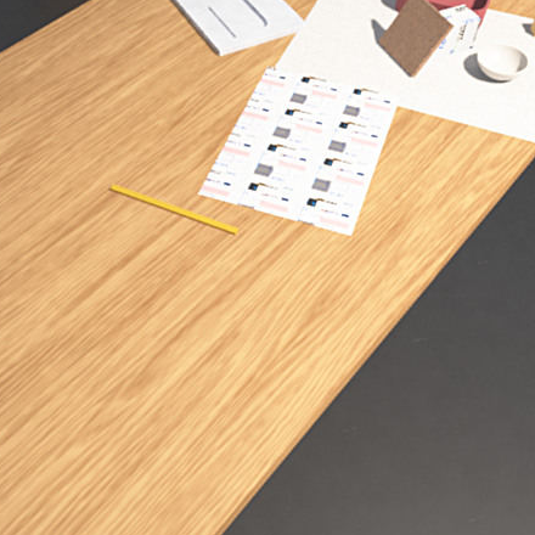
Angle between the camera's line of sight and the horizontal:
51°
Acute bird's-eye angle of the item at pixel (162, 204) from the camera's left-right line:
23°
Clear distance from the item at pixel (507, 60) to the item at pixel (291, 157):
13.8 cm
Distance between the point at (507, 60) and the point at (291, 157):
41.3 cm
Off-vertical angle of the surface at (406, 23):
34°
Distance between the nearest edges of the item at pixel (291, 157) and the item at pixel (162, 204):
3.6 cm
